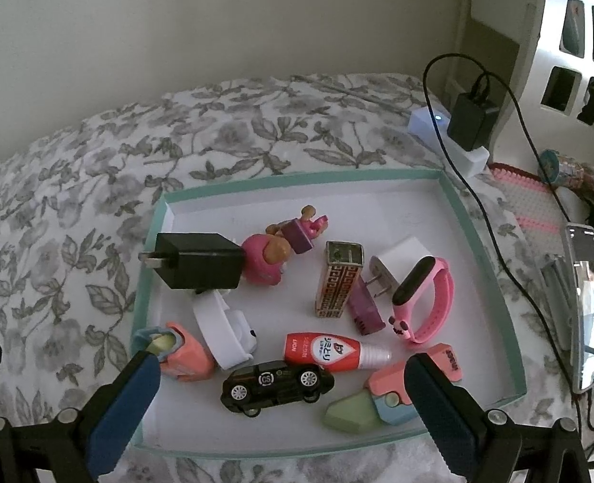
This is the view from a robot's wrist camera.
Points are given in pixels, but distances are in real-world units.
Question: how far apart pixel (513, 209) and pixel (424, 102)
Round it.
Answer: Roughly 23 cm in a straight line.

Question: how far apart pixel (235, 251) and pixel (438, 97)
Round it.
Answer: Roughly 61 cm in a straight line.

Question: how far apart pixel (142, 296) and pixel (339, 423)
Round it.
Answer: Roughly 18 cm in a straight line.

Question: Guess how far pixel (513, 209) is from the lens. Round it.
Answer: 30 cm from the camera.

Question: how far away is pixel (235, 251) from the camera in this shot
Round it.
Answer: I'd estimate 19 cm.

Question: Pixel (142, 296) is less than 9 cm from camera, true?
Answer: no

